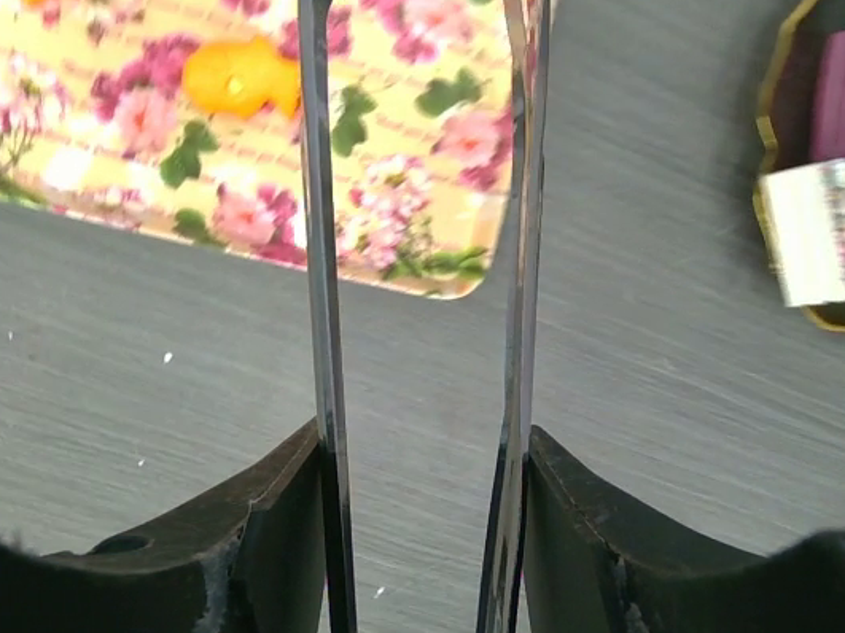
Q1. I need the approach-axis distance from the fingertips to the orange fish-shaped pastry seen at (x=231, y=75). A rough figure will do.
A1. Approximately 22 centimetres.

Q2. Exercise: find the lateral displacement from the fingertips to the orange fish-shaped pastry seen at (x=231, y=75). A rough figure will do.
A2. Left 10 centimetres.

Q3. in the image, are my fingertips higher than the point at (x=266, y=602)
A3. Yes.

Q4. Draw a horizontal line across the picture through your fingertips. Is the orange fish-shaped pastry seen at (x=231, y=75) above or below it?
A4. Above.

